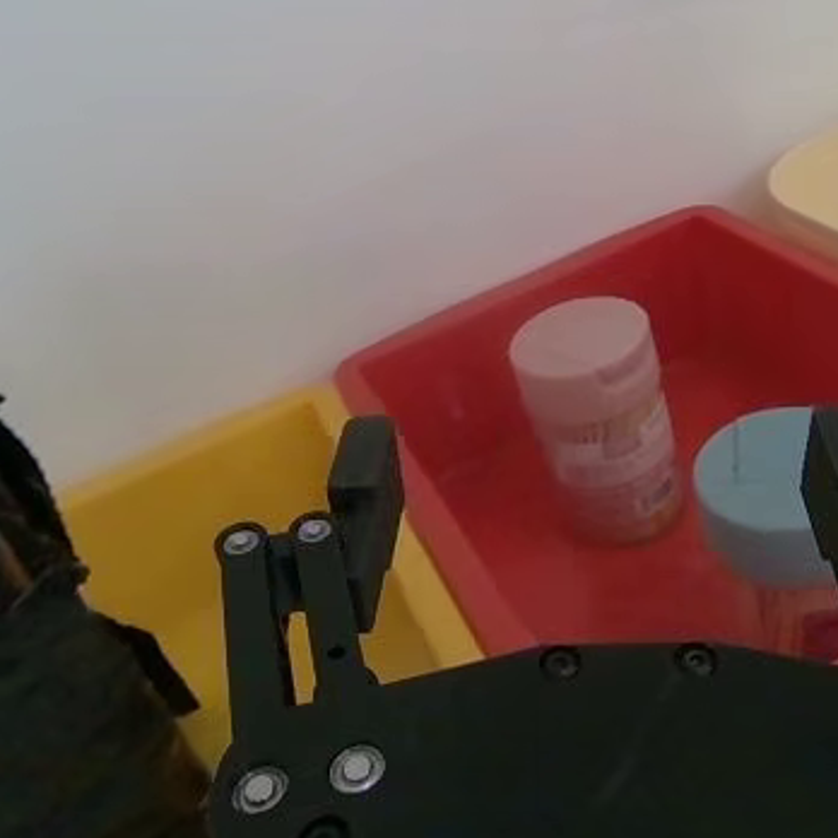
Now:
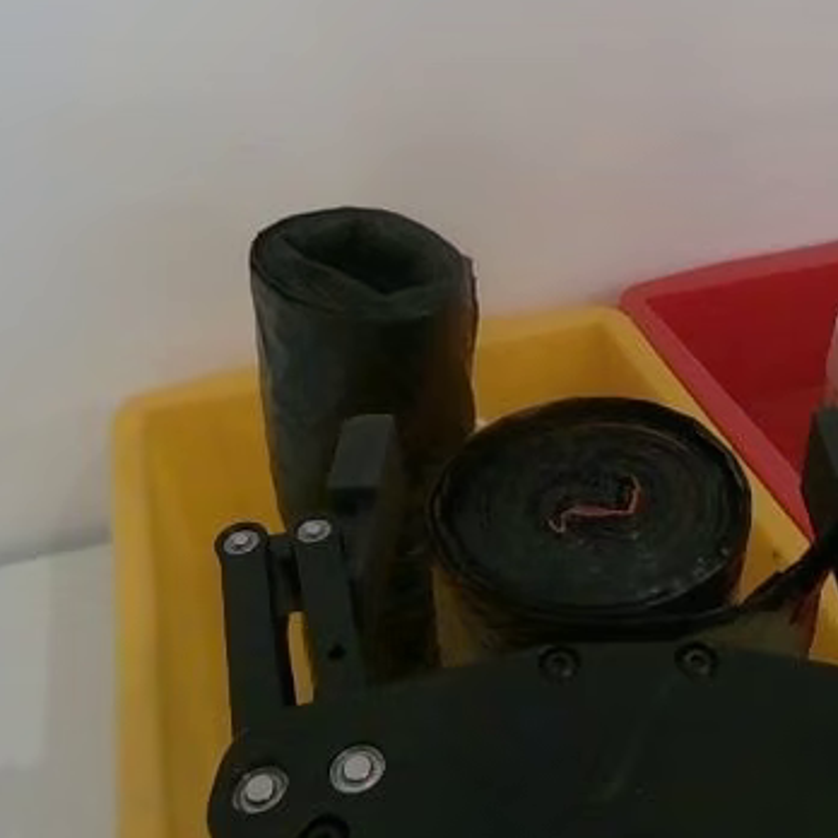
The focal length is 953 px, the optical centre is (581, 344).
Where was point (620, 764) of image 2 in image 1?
on the gripper
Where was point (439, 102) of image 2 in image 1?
[73, 243]
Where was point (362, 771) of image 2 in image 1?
on the gripper
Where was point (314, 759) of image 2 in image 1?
on the gripper
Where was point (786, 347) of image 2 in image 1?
hidden
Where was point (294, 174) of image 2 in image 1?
out of view
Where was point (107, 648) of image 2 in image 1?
out of view
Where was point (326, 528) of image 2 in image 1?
on the gripper
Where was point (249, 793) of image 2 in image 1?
on the gripper
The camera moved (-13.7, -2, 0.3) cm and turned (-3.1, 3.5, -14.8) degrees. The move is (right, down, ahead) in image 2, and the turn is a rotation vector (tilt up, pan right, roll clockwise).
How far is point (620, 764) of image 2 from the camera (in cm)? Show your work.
In image 1: it moves with the camera, so can't triangulate
Depth ~ 10.4 cm
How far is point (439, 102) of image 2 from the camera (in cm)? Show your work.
In image 1: (73, 243)
Lens distortion: small
Corrected for the turn = (73, 243) rotated by (3.1, -3.5, 14.8) degrees = (42, 46)
Disparity in x = 42 - 439 = -397 px
Pixels from centre = 42 - 581 = -539 px
Depth = (focal length * move right - pixels from centre * move ahead) / disparity = (953 * (-13.7) - (-539) * 0.3) / (-397) = (-13056.1 - (-161.7)) / (-397) = -12894.4 / (-397) = 32.5 cm
